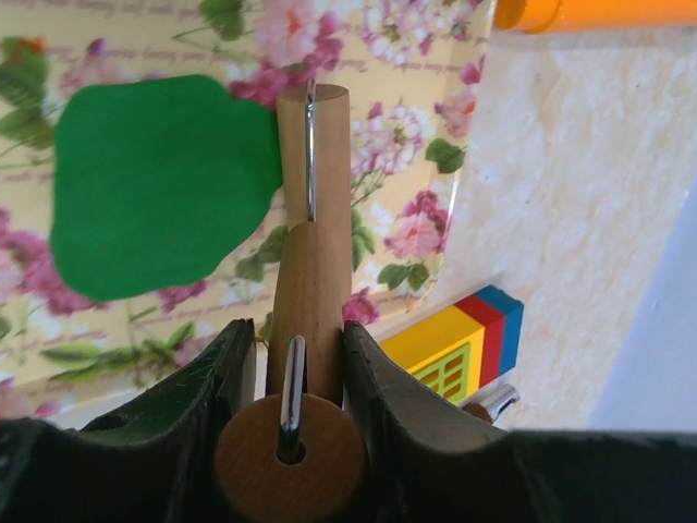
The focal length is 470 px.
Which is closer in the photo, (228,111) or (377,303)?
(228,111)

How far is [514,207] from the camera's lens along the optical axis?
0.342 m

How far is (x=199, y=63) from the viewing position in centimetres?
18.0

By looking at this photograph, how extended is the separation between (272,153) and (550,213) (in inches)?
9.61

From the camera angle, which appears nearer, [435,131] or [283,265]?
[283,265]

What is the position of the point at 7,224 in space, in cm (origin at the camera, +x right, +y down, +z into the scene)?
(-12.8, -1.4, 16.5)

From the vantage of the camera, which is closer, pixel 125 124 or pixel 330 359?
pixel 330 359

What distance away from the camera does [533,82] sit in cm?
29.6

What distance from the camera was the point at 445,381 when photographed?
1.095 feet

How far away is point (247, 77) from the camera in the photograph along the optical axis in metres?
0.193

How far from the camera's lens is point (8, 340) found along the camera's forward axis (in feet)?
0.604

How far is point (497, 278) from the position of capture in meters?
0.371

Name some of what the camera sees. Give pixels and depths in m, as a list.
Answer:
- dough (155, 185): 0.188 m
- small wooden roller (314, 153): 0.190 m

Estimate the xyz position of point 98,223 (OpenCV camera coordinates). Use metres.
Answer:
(-0.101, -0.015, 0.182)

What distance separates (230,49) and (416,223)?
0.149m

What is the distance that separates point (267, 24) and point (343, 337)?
0.134 meters

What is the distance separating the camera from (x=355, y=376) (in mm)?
100

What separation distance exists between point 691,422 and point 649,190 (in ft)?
0.984
